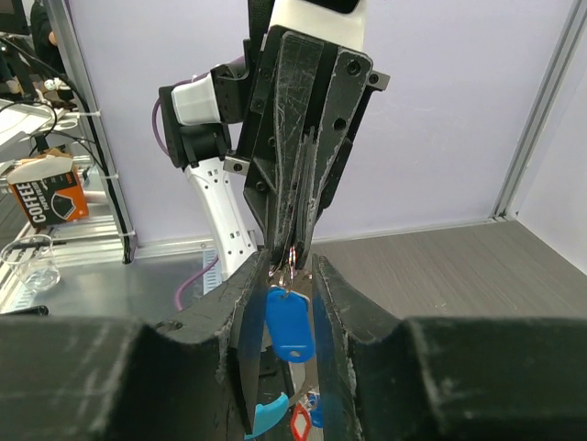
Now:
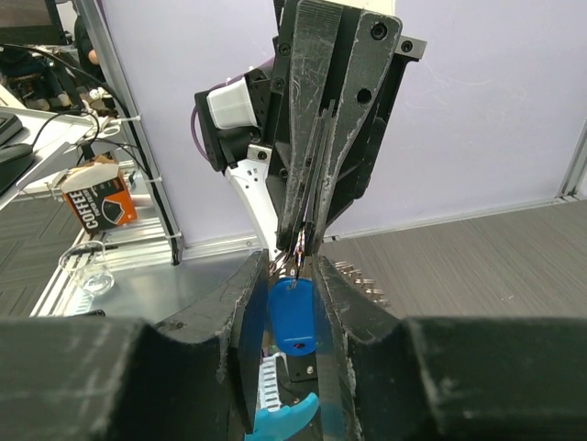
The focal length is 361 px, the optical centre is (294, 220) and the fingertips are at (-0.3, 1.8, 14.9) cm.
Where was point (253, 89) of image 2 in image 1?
[218, 84]
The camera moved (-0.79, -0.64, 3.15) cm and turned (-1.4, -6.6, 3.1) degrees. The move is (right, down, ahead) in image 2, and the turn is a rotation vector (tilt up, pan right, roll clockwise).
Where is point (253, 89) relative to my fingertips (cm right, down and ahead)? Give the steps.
In image 1: (218, 84)
Lens distortion: small
With the camera's turn undone = (218, 84) rotated by (1.4, 6.6, -3.1) degrees = (253, 80)
Shift in y = 80 − 89 = -9 px, too small to triangulate
Depth ≈ 35.1 cm
Right of the camera = (x − centre x) × depth ÷ focal length = (253 − 294) × 35.1 ÷ 361 = -4.0 cm
Down from the camera = (y − centre y) × depth ÷ focal length = (89 − 220) × 35.1 ÷ 361 = -12.7 cm
From the fingertips = (right, down, depth) − fingertips = (-4.0, -12.7, 35.1) − (-0.3, 1.8, 14.9) = (-3.7, -14.5, 20.2) cm
Is that point where the fingertips would close? no
